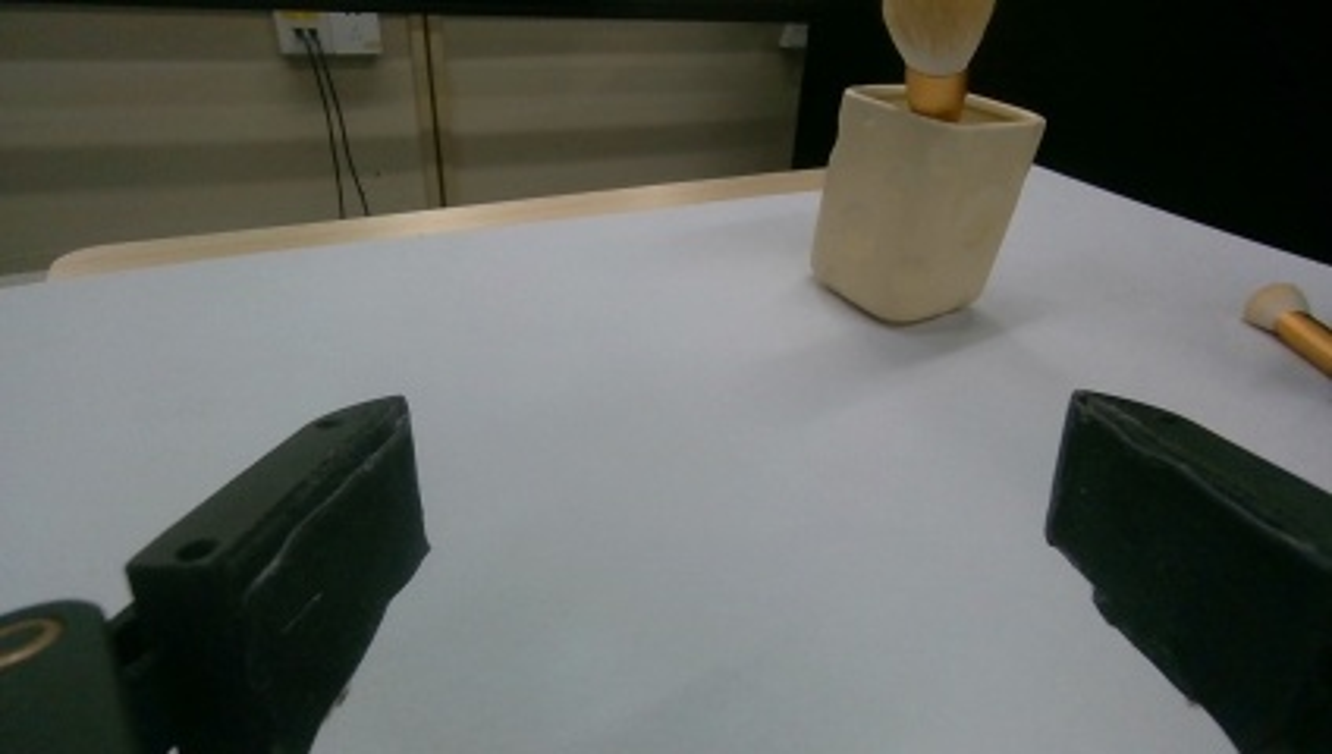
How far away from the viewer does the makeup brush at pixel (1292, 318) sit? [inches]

15.4 inches

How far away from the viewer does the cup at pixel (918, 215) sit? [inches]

13.1 inches

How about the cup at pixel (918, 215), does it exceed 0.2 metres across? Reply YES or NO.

NO

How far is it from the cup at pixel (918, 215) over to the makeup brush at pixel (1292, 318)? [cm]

24.9 centimetres

